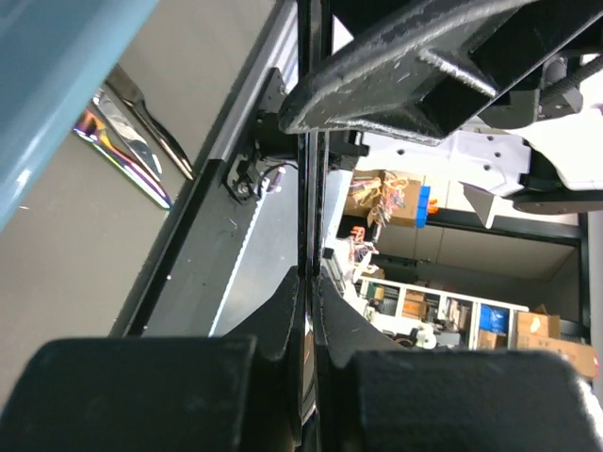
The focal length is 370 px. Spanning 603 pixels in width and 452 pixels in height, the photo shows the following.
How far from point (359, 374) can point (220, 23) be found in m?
0.447

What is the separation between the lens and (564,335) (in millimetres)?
3403

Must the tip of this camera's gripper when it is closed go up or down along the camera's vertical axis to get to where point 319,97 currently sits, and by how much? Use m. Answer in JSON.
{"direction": "up", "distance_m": 0.045}

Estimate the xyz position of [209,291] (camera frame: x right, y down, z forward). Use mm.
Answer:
(-120, 80, 455)

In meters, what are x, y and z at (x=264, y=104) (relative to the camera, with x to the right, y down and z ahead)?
(-0.057, -0.167, 0.501)

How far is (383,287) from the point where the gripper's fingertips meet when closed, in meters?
4.517

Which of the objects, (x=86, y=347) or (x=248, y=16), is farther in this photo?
(x=248, y=16)

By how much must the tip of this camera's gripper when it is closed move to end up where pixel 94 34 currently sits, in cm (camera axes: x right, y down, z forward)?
(-9.6, -10.5, 1.4)

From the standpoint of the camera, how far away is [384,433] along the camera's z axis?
0.029 m

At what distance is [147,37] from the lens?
0.995 ft

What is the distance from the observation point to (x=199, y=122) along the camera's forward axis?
1.282 feet

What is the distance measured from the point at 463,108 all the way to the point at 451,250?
4.345 m

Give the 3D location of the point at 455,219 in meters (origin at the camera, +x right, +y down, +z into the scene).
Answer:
(1.618, -0.073, 3.980)

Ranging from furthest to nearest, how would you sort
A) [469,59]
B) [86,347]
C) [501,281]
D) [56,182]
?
[501,281] → [56,182] → [469,59] → [86,347]

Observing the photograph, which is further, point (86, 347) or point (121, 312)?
point (121, 312)

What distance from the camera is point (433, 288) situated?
423.7 centimetres

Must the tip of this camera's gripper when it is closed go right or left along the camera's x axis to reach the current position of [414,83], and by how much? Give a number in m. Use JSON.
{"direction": "right", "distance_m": 0.029}

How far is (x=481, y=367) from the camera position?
0.032 meters

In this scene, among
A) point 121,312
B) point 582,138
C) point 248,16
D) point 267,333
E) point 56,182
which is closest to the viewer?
point 267,333

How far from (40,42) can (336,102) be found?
0.154m

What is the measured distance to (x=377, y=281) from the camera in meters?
4.525

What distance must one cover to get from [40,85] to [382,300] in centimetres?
451.5

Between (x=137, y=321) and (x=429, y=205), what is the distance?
3999 millimetres

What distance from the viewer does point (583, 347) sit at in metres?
3.234

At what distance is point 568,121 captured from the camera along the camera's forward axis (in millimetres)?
274

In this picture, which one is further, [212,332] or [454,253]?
[454,253]

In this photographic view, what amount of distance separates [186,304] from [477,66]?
0.376m
